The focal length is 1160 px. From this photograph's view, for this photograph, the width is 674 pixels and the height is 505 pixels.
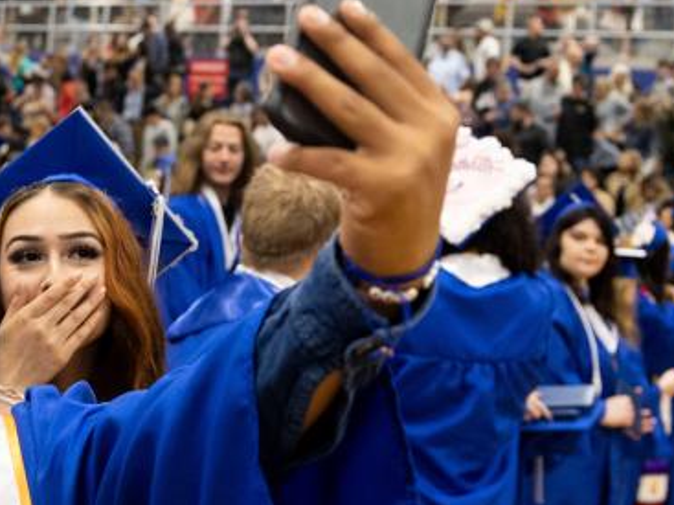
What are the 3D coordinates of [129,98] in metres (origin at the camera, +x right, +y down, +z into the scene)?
(-2.62, -1.95, 14.51)

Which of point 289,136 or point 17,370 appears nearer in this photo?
point 289,136

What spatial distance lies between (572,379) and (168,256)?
6.00ft

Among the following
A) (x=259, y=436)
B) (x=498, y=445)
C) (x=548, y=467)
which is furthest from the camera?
(x=548, y=467)

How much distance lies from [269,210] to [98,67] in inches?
525

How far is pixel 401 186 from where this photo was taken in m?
0.89

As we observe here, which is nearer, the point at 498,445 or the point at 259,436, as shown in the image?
the point at 259,436

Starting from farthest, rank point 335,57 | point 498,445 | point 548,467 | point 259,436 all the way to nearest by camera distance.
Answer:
point 548,467
point 498,445
point 259,436
point 335,57

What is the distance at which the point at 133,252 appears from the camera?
2.12 m

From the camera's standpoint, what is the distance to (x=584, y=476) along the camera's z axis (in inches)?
161

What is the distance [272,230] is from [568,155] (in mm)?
9267

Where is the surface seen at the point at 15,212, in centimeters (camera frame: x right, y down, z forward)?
(-60, -8, 213)

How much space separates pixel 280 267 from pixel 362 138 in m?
1.83

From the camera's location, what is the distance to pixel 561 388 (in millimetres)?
4006

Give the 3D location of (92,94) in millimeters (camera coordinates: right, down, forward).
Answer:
(-3234, -2090, 15170)

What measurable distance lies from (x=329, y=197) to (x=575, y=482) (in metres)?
1.85

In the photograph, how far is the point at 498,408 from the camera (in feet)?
10.9

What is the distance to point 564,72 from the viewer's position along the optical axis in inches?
496

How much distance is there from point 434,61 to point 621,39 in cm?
280

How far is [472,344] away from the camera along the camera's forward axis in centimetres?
329

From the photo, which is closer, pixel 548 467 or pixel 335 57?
pixel 335 57

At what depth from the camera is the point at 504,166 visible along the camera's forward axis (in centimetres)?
337

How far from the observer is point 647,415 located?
4502 mm
